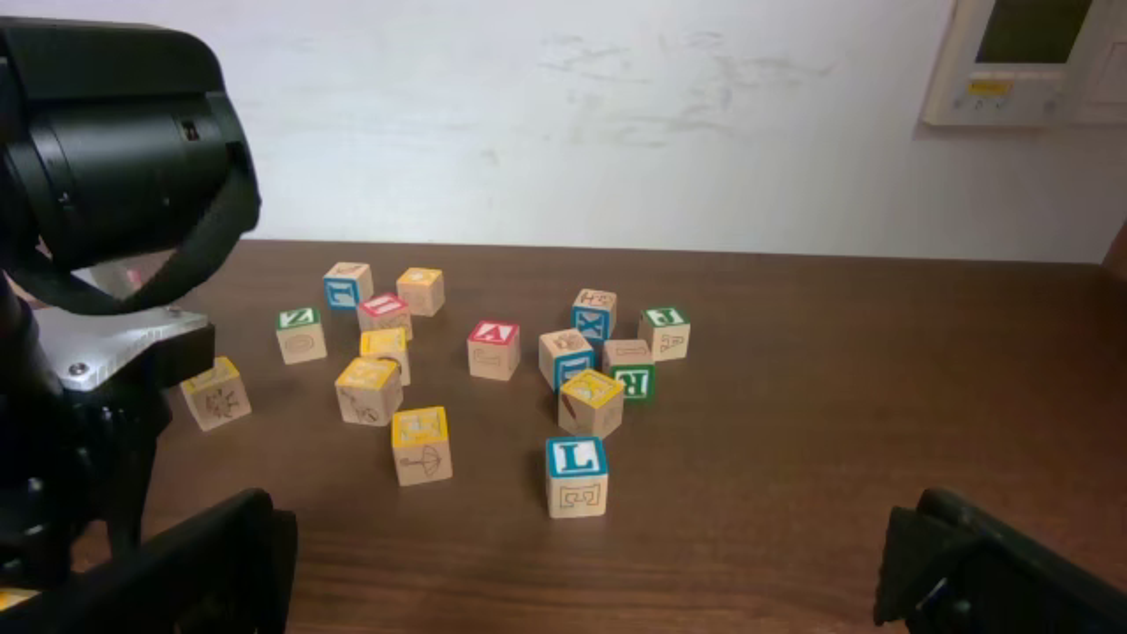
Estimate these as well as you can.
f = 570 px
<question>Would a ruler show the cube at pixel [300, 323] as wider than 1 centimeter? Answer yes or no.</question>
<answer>yes</answer>
